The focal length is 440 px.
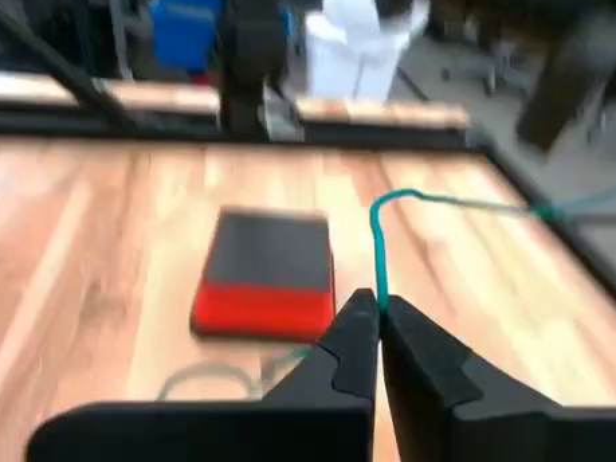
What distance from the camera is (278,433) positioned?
35mm

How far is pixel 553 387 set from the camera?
1.093 feet

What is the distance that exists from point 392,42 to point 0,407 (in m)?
1.89

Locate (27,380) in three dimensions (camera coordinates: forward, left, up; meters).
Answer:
(0.301, 0.187, -0.100)

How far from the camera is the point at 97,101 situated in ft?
1.71

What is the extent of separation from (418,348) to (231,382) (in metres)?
0.27

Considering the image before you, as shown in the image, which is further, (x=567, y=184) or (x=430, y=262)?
(x=567, y=184)

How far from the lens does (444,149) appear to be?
0.63 meters

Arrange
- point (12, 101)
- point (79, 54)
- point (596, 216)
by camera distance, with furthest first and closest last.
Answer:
point (79, 54) → point (596, 216) → point (12, 101)

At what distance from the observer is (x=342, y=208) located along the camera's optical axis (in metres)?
0.50

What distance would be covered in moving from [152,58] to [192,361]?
2.36 metres

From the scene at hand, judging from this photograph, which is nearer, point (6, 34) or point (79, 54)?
point (6, 34)

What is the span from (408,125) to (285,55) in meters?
0.24

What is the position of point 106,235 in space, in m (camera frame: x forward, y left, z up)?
(0.422, 0.188, -0.005)

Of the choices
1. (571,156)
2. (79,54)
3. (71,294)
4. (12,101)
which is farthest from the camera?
(571,156)

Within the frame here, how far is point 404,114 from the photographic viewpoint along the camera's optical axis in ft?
2.33

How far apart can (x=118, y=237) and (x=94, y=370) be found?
0.480ft

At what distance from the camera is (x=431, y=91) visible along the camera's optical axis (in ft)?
10.12

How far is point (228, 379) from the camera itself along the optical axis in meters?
0.31

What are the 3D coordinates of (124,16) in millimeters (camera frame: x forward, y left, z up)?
(2238, 914, 1070)

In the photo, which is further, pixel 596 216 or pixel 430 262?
pixel 596 216

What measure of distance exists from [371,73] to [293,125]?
1.47 m

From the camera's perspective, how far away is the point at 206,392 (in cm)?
30.5
